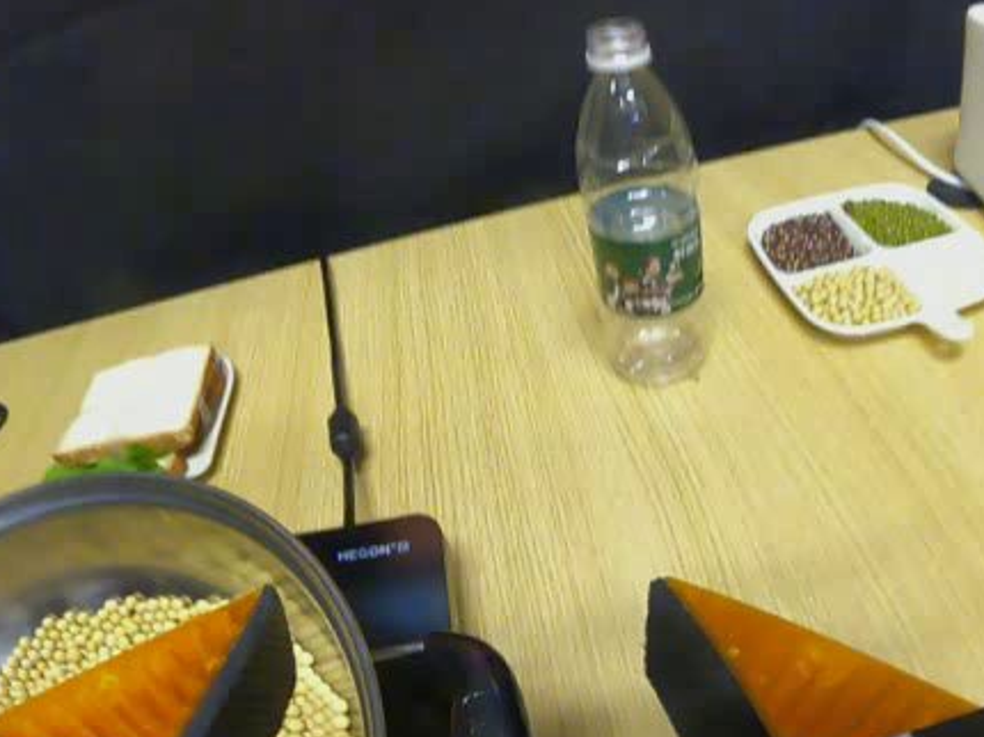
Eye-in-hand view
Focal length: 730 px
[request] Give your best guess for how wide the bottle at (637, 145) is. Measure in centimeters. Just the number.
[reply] 6.0
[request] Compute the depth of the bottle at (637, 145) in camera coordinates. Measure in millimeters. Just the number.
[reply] 343
